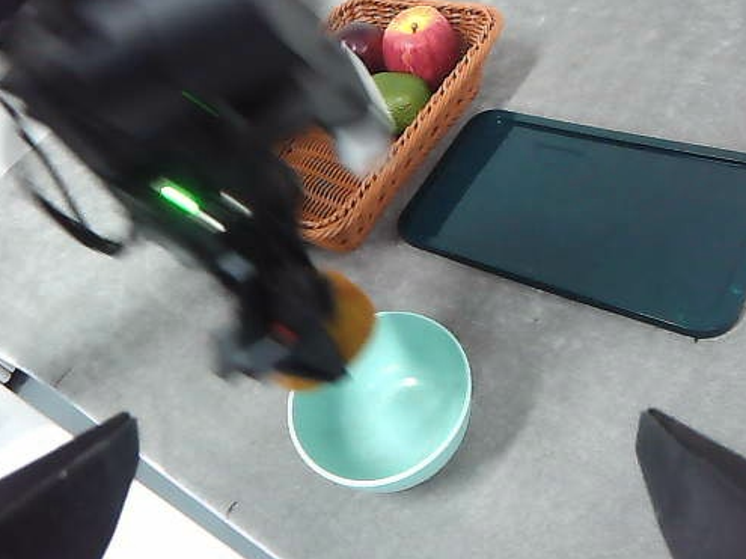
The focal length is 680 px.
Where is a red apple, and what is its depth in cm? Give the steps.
Location: (421, 41)
Edges: (386, 28), (458, 58)
Apparent span = √((458 − 386)² + (58 − 28)²) = 78 px
Actual span ≈ 7.2 cm
Distance = focal length × actual span ÷ apparent span = 680 × 7.2 ÷ 78 = 62.8 cm
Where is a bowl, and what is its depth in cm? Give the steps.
Location: (377, 430)
Edges: (319, 473), (460, 346)
Apparent span = √((460 − 319)² + (473 − 346)²) = 190 px
Actual span ≈ 11.7 cm
Distance = focal length × actual span ÷ apparent span = 680 × 11.7 ÷ 190 = 41.9 cm
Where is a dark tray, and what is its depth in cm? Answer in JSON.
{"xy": [648, 229], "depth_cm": 50.0}
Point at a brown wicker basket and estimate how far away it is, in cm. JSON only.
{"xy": [339, 214], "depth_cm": 51.9}
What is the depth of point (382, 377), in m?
0.478
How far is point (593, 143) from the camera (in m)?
0.568
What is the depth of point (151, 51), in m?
0.231
